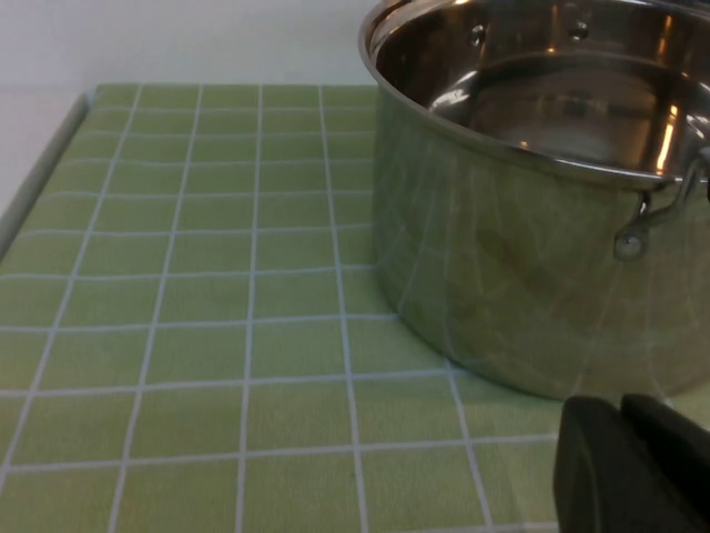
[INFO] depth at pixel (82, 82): 57.9 cm.
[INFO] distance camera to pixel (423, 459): 28.6 cm.
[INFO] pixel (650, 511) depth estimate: 7.6 cm.
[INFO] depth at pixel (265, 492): 27.4 cm.
